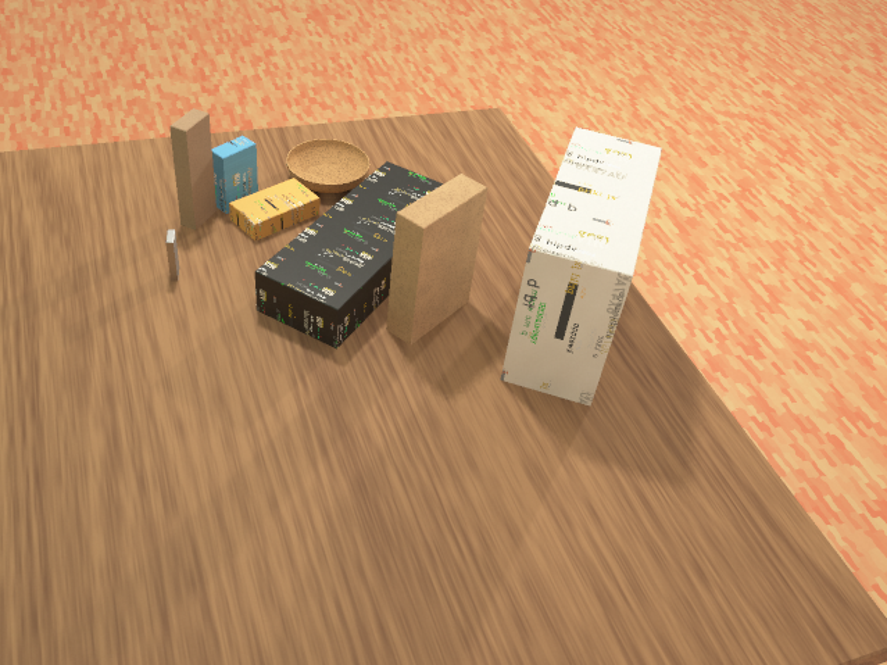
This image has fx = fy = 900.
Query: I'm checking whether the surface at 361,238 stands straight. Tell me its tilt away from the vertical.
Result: 90°
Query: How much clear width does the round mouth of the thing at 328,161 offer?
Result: 10 cm
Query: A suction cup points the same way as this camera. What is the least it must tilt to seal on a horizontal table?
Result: 47°
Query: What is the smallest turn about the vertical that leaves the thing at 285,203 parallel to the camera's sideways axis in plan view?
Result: 43°
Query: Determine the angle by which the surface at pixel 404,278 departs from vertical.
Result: 0°
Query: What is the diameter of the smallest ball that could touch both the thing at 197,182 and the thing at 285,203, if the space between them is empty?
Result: 2 cm
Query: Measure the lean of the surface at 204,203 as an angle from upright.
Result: 0°
